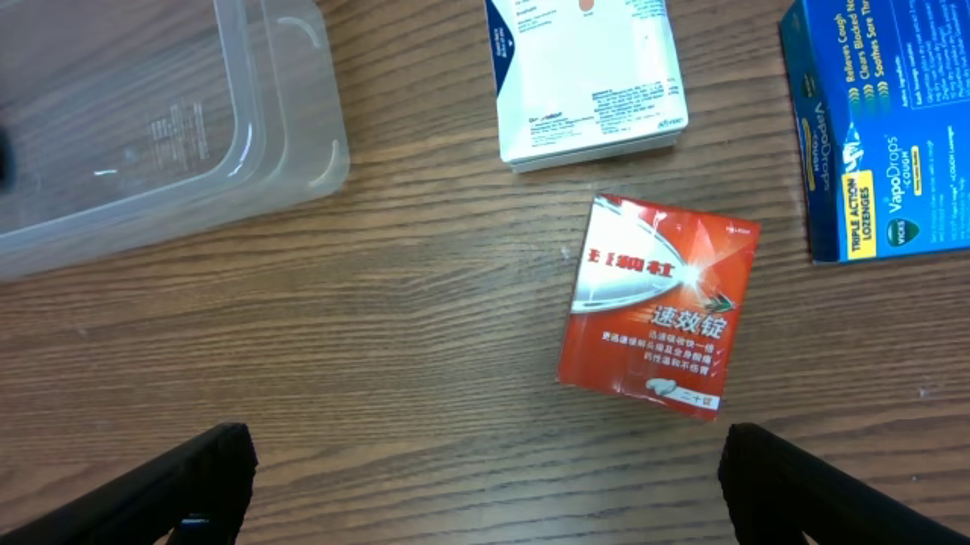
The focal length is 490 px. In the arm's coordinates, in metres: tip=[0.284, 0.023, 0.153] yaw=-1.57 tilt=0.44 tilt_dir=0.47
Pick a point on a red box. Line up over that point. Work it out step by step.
Red box: pixel (652, 303)
Going straight down, the gripper lands at: (547, 325)
Gap right in the image ≈ 0.047 m
Gap up in the image ≈ 0.016 m
Image right, in the arm's axes = (cos(yaw), sin(yaw)) = (cos(-1.57), sin(-1.57)) = (0.001, -1.000)
Image up, in the arm's axes = (-sin(yaw), cos(yaw)) = (1.000, 0.001)
Move = gap right × image right + gap up × image up = 0.047 × (0.001, -1.000) + 0.016 × (1.000, 0.001) = (0.016, -0.047) m
New position = tip + move = (0.284, 0.023) + (0.016, -0.047) = (0.300, -0.024) m
Length of the move = √(0.016² + (-0.047)²) = 0.050 m
Lined up to begin with (within 0.02 m)? 0.050 ≥ 0.02, so no
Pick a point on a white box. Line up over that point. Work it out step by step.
White box: pixel (588, 76)
Going straight down, the gripper lands at: (547, 325)
Gap right in the image ≈ 0.020 m
Gap up in the image ≈ 0.113 m
Image right, in the arm's axes = (cos(yaw), sin(yaw)) = (cos(-1.57), sin(-1.57)) = (0.001, -1.000)
Image up, in the arm's axes = (-sin(yaw), cos(yaw)) = (1.000, 0.001)
Move = gap right × image right + gap up × image up = 0.020 × (0.001, -1.000) + 0.113 × (1.000, 0.001) = (0.113, -0.020) m
New position = tip + move = (0.284, 0.023) + (0.113, -0.020) = (0.397, 0.003) m
Length of the move = √(0.113² + (-0.020)²) = 0.115 m
Lined up to begin with (within 0.02 m)? 0.115 ≥ 0.02, so no
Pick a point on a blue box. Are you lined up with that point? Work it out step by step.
Blue box: pixel (888, 123)
Going straight down, the gripper lands at: (547, 325)
Gap right in the image ≈ 0.133 m
Gap up in the image ≈ 0.088 m
Image right, in the arm's axes = (cos(yaw), sin(yaw)) = (cos(-1.57), sin(-1.57)) = (0.001, -1.000)
Image up, in the arm's axes = (-sin(yaw), cos(yaw)) = (1.000, 0.001)
Move = gap right × image right + gap up × image up = 0.133 × (0.001, -1.000) + 0.088 × (1.000, 0.001) = (0.088, -0.133) m
New position = tip + move = (0.284, 0.023) + (0.088, -0.133) = (0.372, -0.110) m
Length of the move = √(0.088² + (-0.133)²) = 0.159 m
Lined up (within 0.02 m)? 0.159 ≥ 0.02, so no
